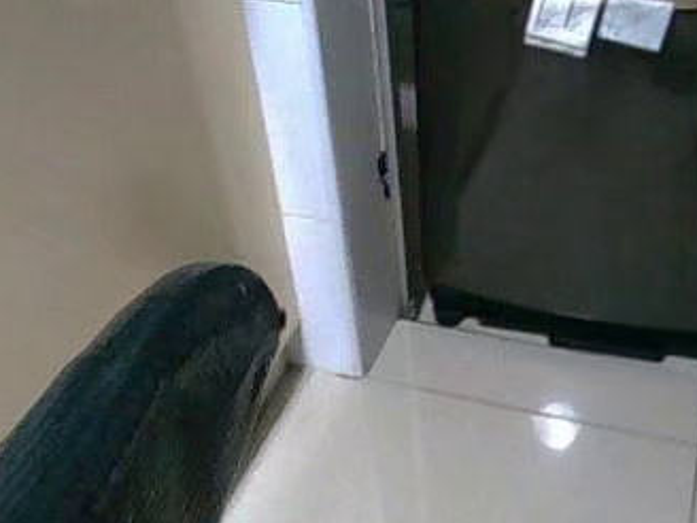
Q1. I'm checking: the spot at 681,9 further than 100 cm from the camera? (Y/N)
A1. N

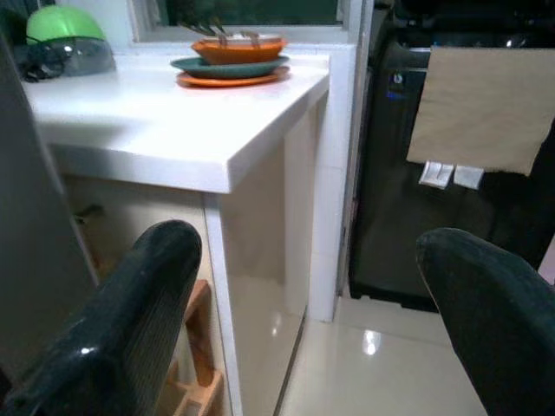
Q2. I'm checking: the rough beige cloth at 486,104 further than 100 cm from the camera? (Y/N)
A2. N

